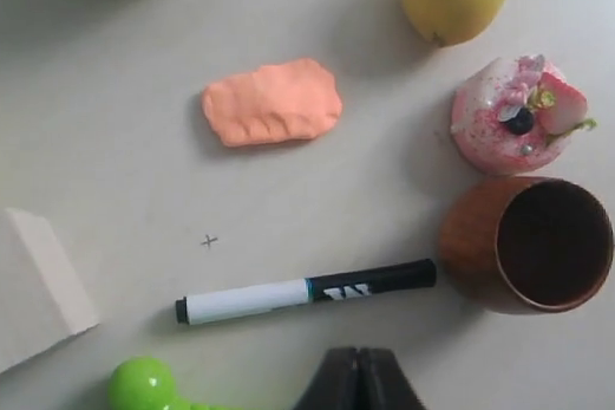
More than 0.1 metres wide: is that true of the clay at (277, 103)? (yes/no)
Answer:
No
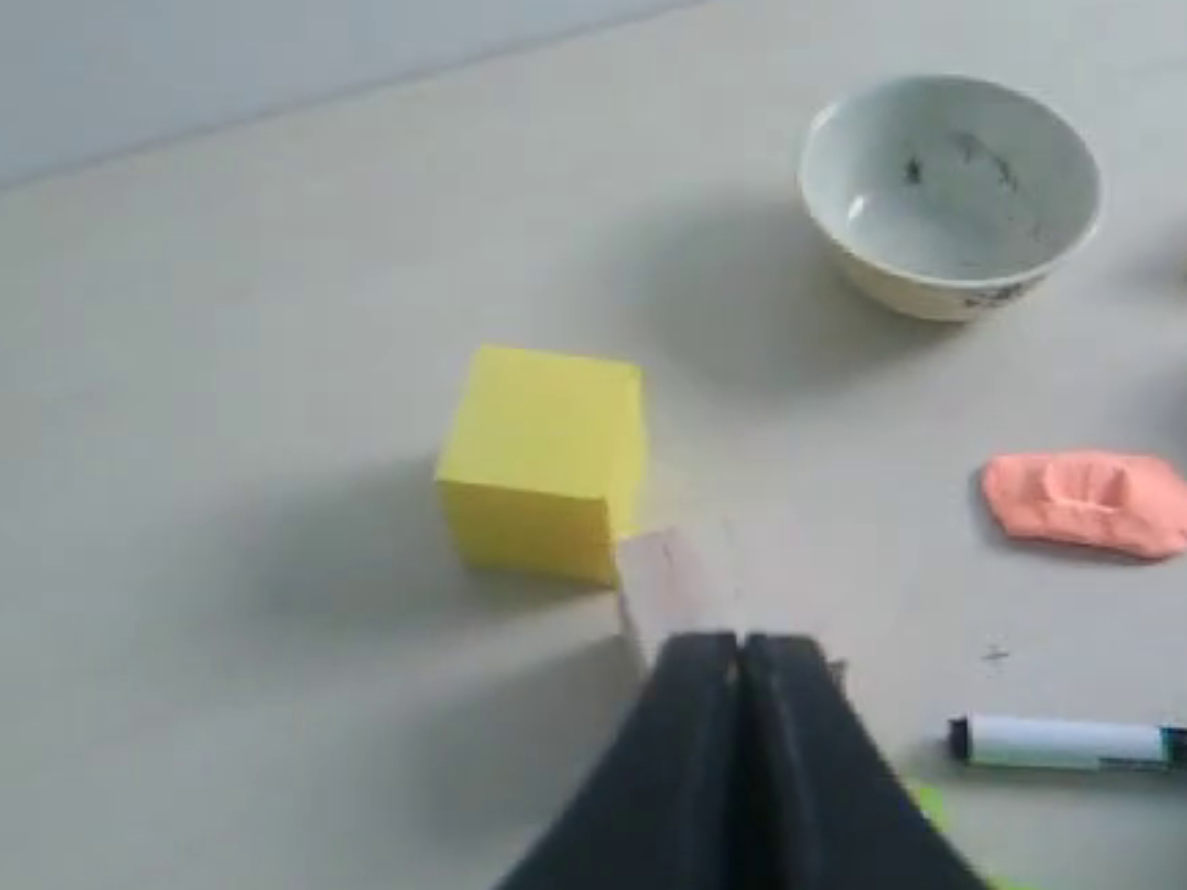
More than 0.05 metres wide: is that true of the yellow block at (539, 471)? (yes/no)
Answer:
Yes
